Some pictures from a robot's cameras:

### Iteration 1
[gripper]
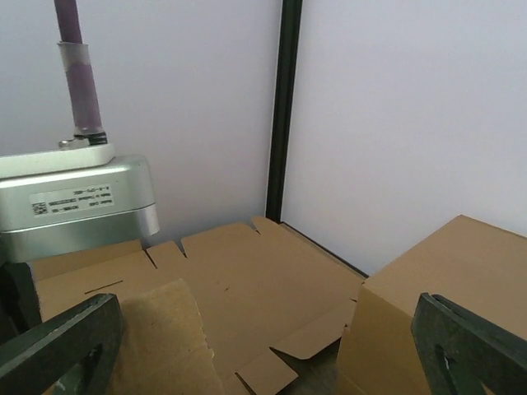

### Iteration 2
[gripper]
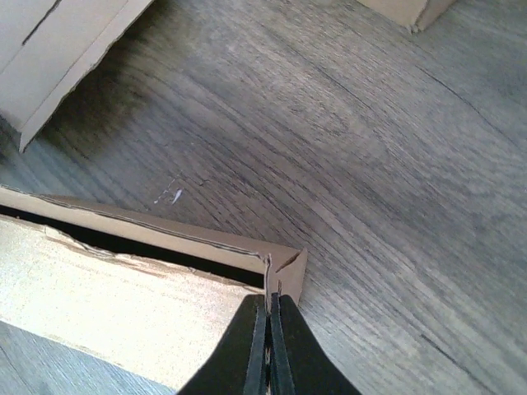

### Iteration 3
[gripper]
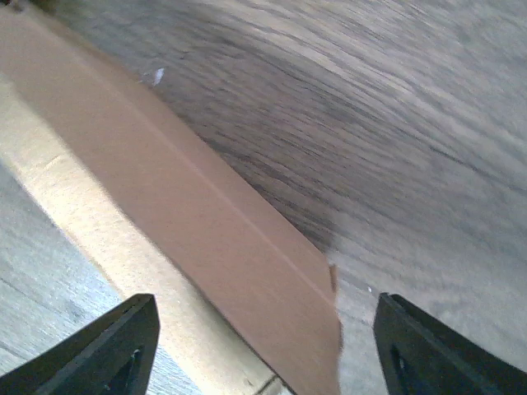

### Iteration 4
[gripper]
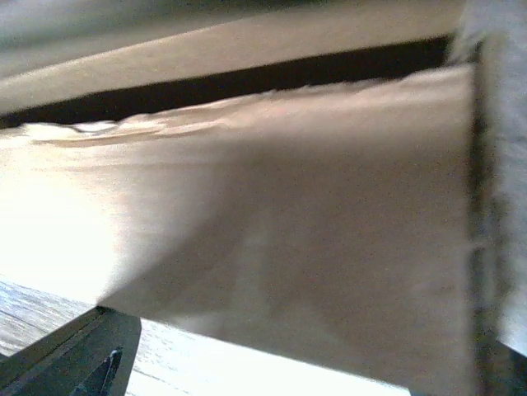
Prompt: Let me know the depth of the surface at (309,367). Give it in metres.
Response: Approx. 0.163 m

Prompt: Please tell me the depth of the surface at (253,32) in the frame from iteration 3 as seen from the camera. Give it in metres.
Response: Approx. 0.219 m

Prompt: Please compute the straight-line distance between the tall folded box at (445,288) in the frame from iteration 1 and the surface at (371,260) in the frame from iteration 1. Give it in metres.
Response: Approx. 0.333 m

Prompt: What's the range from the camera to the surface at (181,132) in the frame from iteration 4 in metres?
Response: Approx. 0.181 m

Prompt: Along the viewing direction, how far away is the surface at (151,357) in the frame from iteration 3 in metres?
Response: Approx. 0.090 m

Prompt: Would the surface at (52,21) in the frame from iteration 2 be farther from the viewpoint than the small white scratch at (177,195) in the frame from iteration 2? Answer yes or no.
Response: Yes

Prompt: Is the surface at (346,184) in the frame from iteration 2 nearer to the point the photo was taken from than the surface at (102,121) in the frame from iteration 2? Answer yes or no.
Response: Yes

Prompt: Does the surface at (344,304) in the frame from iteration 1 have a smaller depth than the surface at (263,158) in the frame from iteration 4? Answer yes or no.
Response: No

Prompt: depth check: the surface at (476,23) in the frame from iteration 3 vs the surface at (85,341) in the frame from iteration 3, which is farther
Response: The surface at (476,23) in the frame from iteration 3

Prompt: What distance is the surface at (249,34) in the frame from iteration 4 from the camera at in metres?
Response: Approx. 0.157 m

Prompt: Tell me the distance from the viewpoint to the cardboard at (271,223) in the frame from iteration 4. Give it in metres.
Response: Approx. 0.156 m

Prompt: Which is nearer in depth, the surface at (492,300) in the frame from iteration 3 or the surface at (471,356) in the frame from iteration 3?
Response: The surface at (471,356) in the frame from iteration 3

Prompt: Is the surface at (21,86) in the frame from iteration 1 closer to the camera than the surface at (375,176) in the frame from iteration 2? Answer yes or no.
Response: No

